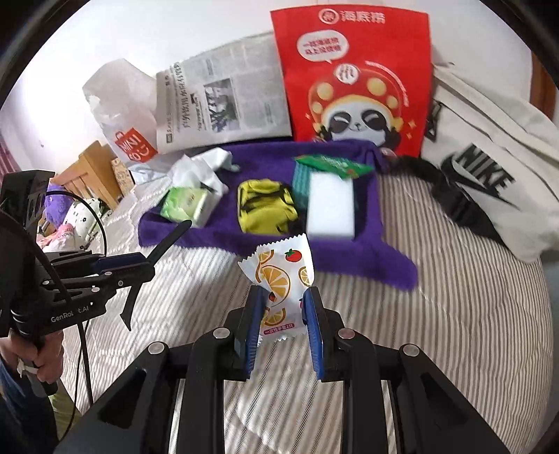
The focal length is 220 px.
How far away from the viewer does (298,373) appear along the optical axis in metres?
0.167

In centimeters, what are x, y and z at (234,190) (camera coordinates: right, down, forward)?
(-8.0, -7.6, 34.0)

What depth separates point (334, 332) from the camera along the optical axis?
7.7cm

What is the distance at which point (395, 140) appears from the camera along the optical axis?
11.45 inches

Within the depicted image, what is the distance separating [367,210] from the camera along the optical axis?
0.779 feet

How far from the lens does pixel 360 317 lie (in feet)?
0.619

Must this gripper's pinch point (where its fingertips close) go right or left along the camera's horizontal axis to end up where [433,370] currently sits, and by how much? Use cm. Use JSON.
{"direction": "right", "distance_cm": 4.9}

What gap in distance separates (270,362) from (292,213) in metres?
0.159

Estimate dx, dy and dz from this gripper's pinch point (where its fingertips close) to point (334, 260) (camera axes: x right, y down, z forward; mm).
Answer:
(51, -13, 84)

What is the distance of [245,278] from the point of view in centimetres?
24.0

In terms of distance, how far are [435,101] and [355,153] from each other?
166 millimetres

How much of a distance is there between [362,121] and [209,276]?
12.51 inches

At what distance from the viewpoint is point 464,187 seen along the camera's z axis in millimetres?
219

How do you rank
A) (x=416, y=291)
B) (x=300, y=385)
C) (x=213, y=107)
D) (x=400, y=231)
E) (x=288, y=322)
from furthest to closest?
(x=213, y=107) > (x=400, y=231) > (x=416, y=291) > (x=300, y=385) > (x=288, y=322)

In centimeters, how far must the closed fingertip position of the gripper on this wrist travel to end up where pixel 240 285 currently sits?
12.0

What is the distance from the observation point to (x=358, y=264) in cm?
20.6

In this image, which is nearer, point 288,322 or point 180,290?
point 288,322

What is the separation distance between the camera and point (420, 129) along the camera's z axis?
0.845ft

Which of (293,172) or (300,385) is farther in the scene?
(293,172)

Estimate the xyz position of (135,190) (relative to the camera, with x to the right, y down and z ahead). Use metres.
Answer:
(-0.388, -0.123, 0.454)

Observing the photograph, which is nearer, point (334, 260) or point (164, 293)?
point (334, 260)

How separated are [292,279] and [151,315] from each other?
217 millimetres

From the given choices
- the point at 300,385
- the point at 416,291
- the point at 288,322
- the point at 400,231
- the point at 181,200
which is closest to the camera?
the point at 288,322

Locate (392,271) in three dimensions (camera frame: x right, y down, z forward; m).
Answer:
(0.109, 0.035, 0.193)

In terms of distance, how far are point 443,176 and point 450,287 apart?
0.160 metres

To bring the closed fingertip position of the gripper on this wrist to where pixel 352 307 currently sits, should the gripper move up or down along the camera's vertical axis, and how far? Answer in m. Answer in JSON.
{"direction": "down", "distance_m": 0.032}

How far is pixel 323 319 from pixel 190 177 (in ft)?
1.043
